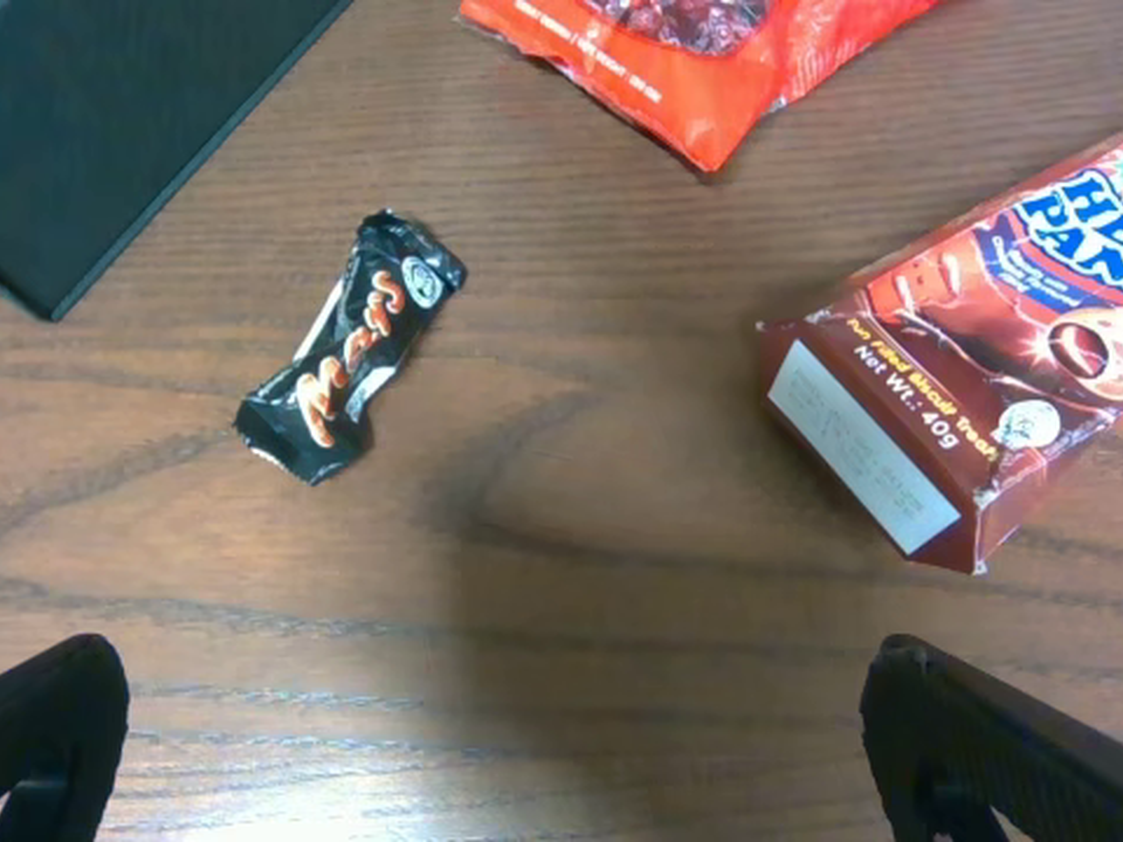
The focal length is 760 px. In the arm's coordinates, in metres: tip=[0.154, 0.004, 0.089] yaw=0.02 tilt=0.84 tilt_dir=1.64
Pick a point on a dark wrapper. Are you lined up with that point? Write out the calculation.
Dark wrapper: at (302, 417)
Where the gripper would land if lowered vertically: (512, 721)
Error right in the picture ≈ -0.054 m
Error up in the picture ≈ 0.072 m
Picture right, in the arm's axes = (cos(yaw), sin(yaw)) = (cos(0.02), sin(0.02)) = (1.000, 0.020)
Picture up, in the arm's axes = (-sin(yaw), cos(yaw)) = (-0.020, 1.000)
Move = error right * picture right + error up * picture up = -0.054 * (1.000, 0.020) + 0.072 * (-0.020, 1.000) = (-0.055, 0.071) m
Target = tip + move = (0.154, 0.004) + (-0.055, 0.071) = (0.099, 0.075) m
Length of the move = sqrt((-0.055)^2 + 0.071^2) = 0.090 m
Lined up (within 0.02 m)? 0.090 >= 0.02, so no
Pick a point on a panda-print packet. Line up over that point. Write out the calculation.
Panda-print packet: at (1056, 312)
Where the gripper would land if lowered vertically: (512, 721)
Error right in the picture ≈ 0.126 m
Error up in the picture ≈ 0.087 m
Picture right, in the arm's axes = (cos(yaw), sin(yaw)) = (cos(0.02), sin(0.02)) = (1.000, 0.020)
Picture up, in the arm's axes = (-sin(yaw), cos(yaw)) = (-0.020, 1.000)
Move = error right * picture right + error up * picture up = 0.126 * (1.000, 0.020) + 0.087 * (-0.020, 1.000) = (0.124, 0.090) m
Target = tip + move = (0.154, 0.004) + (0.124, 0.090) = (0.278, 0.094) m
Length of the move = sqrt(0.124^2 + 0.090^2) = 0.153 m
Lined up before moving (within 0.02 m)? 0.153 >= 0.02, so no
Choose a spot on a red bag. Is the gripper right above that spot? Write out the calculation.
Red bag: at (693, 66)
Where the gripper would land if lowered vertically: (512, 721)
Error right in the picture ≈ 0.056 m
Error up in the picture ≈ 0.180 m
Picture right, in the arm's axes = (cos(yaw), sin(yaw)) = (cos(0.02), sin(0.02)) = (1.000, 0.020)
Picture up, in the arm's axes = (-sin(yaw), cos(yaw)) = (-0.020, 1.000)
Move = error right * picture right + error up * picture up = 0.056 * (1.000, 0.020) + 0.180 * (-0.020, 1.000) = (0.052, 0.181) m
Target = tip + move = (0.154, 0.004) + (0.052, 0.181) = (0.206, 0.185) m
Length of the move = sqrt(0.052^2 + 0.181^2) = 0.188 m
Lined up (within 0.02 m)? 0.188 >= 0.02, so no
